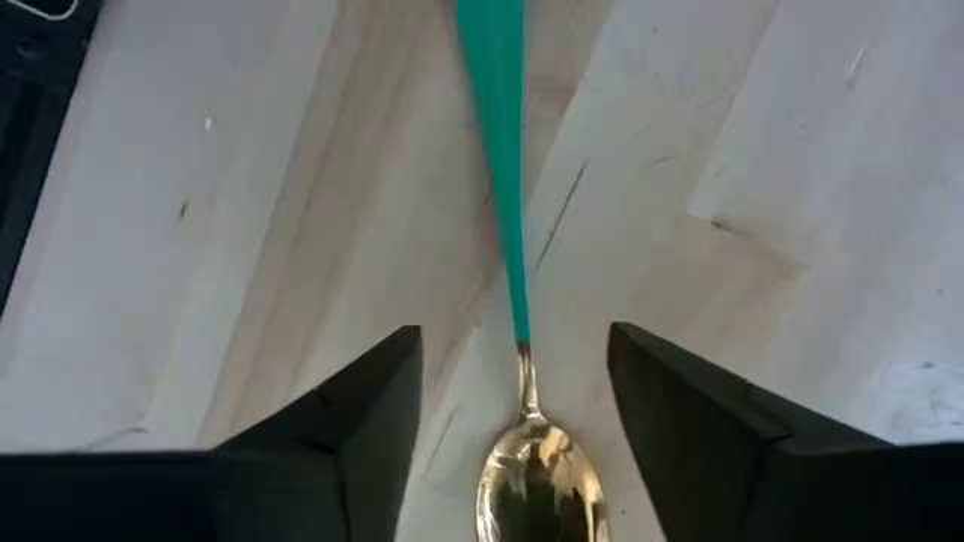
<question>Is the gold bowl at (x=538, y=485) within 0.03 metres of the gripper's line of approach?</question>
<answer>No.</answer>
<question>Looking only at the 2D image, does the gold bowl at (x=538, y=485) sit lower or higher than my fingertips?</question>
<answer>Lower.</answer>
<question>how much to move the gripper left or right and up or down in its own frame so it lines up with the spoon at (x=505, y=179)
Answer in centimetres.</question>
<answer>left: 0.3 and up: 2.8</answer>
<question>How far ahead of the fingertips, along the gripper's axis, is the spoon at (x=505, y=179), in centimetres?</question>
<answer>5.3</answer>
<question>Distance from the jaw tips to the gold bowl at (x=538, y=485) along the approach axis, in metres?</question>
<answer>0.022</answer>
